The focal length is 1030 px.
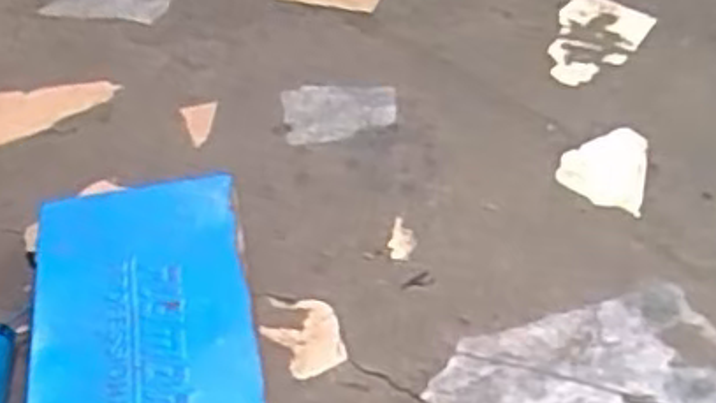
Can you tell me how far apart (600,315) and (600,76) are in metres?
0.330

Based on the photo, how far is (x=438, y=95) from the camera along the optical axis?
980mm

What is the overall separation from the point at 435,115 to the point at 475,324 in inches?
10.99

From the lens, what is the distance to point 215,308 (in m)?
0.697

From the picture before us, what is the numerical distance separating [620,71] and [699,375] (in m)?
0.383

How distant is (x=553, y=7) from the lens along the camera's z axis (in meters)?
1.077

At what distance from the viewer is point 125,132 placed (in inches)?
37.37

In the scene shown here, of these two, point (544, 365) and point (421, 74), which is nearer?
point (544, 365)

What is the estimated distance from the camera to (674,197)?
0.840 meters

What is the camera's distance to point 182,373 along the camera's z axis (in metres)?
0.656

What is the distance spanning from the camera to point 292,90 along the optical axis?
3.220ft

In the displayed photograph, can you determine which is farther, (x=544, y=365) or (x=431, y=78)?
(x=431, y=78)

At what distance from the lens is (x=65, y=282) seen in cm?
73.5

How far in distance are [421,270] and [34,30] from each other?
0.576m

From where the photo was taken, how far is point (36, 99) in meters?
0.984

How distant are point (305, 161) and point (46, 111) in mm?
265

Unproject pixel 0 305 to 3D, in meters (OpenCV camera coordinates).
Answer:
(-0.273, 0.079, 0.784)

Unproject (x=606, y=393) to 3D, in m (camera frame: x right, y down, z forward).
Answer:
(0.164, 0.127, 0.690)

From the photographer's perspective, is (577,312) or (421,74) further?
(421,74)

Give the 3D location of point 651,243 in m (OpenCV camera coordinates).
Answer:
(0.226, 0.032, 0.799)

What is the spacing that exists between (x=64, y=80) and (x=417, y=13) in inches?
14.54
